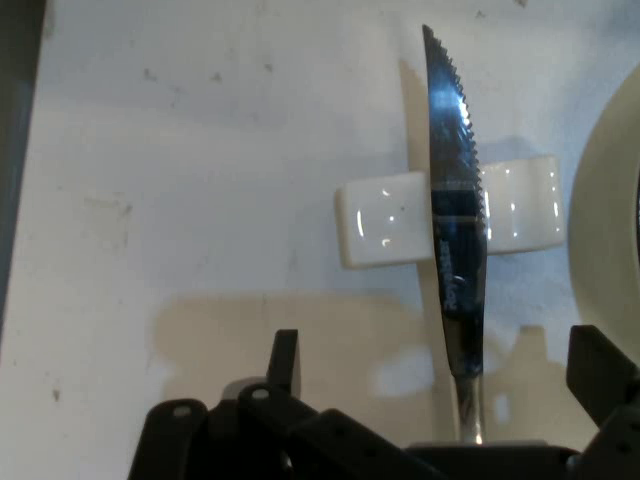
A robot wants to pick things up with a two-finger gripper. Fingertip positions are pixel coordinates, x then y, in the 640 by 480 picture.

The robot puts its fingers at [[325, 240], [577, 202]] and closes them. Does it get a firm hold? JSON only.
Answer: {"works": true}

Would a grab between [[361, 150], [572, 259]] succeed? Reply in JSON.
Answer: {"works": true}

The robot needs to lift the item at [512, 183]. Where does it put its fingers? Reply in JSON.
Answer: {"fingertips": [[324, 244], [562, 157]]}

